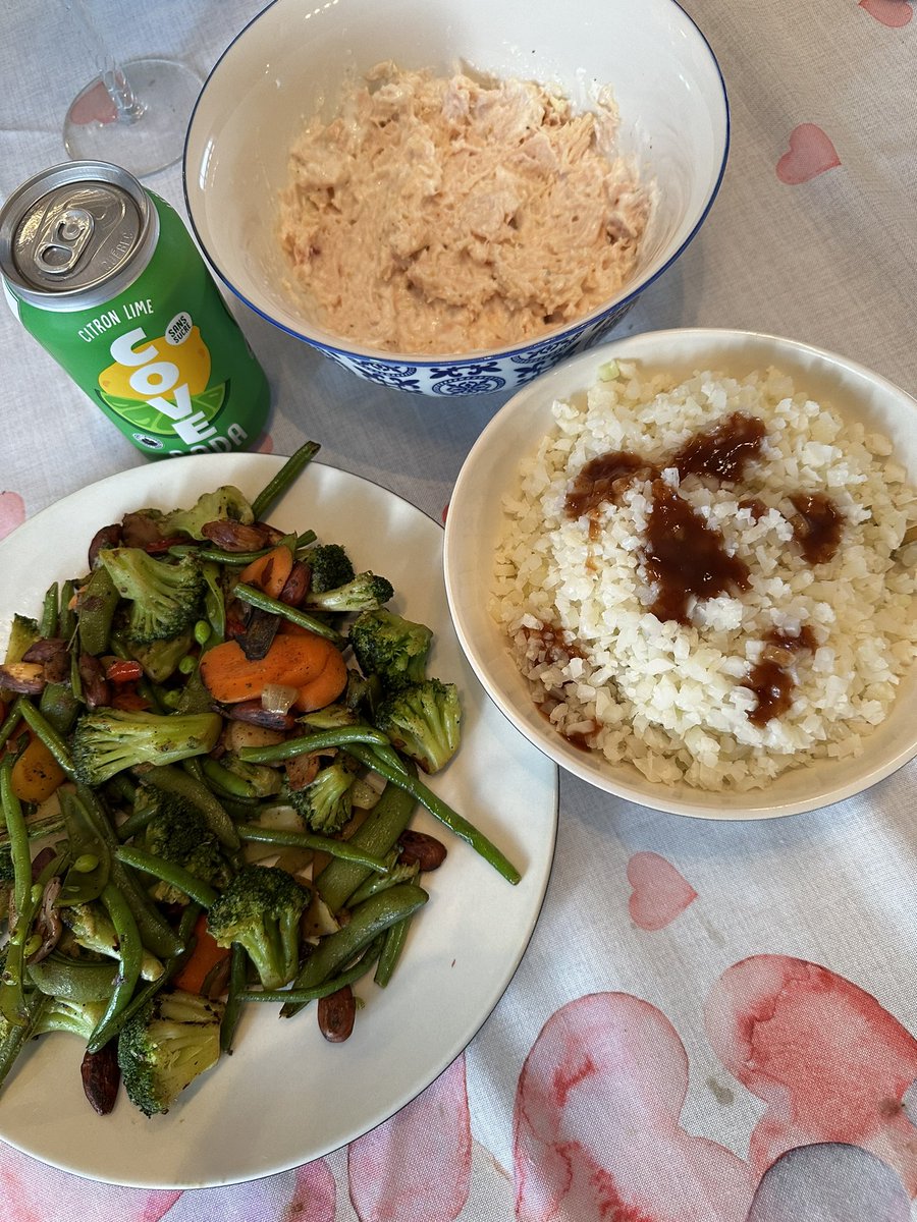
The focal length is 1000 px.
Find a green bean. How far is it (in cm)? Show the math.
Location: (440, 812)
Endpoints: (354, 743), (521, 876)
Size in the image = sqrt((521 - 354)^2 + (876 - 743)^2) = 213 px
Physical size: about 7.6 cm
Distance = focal length * physical size / size in the image = 1000 * 7.6 / 213 = 35.7 cm
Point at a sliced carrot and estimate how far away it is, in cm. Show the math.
Location: (270, 667)
Endpoints: (201, 676), (342, 658)
Size in the image = sqrt((342 - 201)^2 + (676 - 658)^2) = 142 px
Physical size: about 5.3 cm
Distance = focal length * physical size / size in the image = 1000 * 5.3 / 142 = 37.3 cm
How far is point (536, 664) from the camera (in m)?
0.36
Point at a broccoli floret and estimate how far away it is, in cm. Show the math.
Location: (139, 739)
Endpoints: (71, 751), (221, 727)
Size in the image = sqrt((221 - 71)^2 + (751 - 727)^2) = 152 px
Physical size: about 5.4 cm
Distance = focal length * physical size / size in the image = 1000 * 5.4 / 152 = 35.5 cm
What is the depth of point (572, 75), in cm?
41.3
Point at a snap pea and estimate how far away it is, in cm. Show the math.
Location: (129, 885)
Endpoints: (79, 784), (167, 954)
Size in the image = sqrt((167 - 79)^2 + (954 - 784)^2) = 191 px
Physical size: about 6.7 cm
Distance = focal length * physical size / size in the image = 1000 * 6.7 / 191 = 35.1 cm
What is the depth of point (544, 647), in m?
0.36
